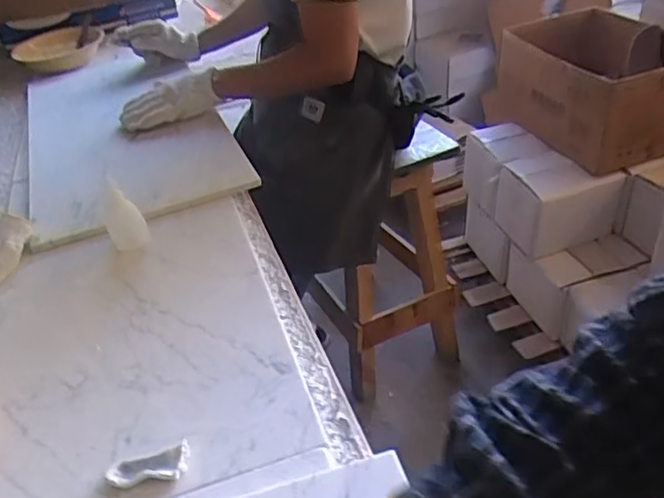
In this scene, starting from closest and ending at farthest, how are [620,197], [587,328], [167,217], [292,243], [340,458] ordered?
1. [587,328]
2. [340,458]
3. [167,217]
4. [292,243]
5. [620,197]

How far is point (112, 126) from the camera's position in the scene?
94.6cm

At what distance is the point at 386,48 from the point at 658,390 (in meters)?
0.754

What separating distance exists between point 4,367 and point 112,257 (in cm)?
17.5

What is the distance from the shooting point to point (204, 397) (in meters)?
0.553

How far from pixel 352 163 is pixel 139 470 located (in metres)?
0.692

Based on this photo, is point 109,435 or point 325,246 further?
point 325,246

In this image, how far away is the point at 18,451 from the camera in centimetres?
52.2

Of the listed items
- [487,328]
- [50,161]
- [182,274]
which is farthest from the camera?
[487,328]

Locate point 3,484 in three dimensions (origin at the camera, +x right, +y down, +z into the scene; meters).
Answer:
(-0.273, 0.196, 0.497)

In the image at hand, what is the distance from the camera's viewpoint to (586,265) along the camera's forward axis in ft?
4.469

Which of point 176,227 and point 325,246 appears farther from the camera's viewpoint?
point 325,246

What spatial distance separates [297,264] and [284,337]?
576mm

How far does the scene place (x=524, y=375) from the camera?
355 millimetres

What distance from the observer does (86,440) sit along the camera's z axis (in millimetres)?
528

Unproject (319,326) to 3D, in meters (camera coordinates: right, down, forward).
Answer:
(-0.034, 0.201, 1.578)

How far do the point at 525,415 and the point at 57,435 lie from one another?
0.412 meters

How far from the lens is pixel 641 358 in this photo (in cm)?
31.6

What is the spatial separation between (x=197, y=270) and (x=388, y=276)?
0.963 m

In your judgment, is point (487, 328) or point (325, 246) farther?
point (487, 328)

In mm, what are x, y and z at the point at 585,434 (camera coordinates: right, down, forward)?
(127, 93, 308)

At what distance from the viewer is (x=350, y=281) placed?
1.327 metres

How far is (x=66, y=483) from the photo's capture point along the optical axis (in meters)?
0.494
